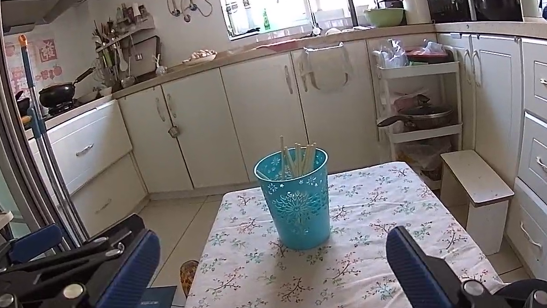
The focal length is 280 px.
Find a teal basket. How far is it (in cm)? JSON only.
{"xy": [297, 203], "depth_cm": 44.7}
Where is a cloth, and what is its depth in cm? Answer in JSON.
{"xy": [330, 69], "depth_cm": 116.9}
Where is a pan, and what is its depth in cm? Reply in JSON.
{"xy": [57, 94], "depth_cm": 128.7}
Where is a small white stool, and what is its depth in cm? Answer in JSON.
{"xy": [466, 174], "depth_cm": 83.1}
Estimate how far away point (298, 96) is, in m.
1.357
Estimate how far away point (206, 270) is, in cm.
48.8
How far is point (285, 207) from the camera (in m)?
0.456
